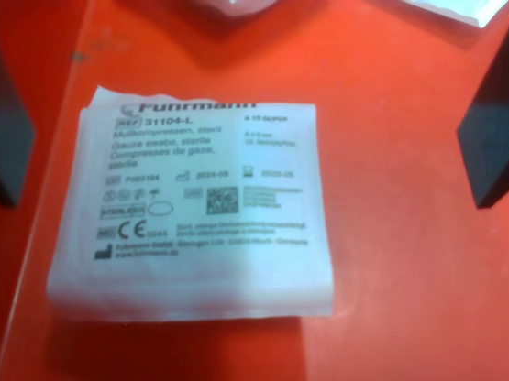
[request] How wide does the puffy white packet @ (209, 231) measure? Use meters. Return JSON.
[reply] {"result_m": 0.069}
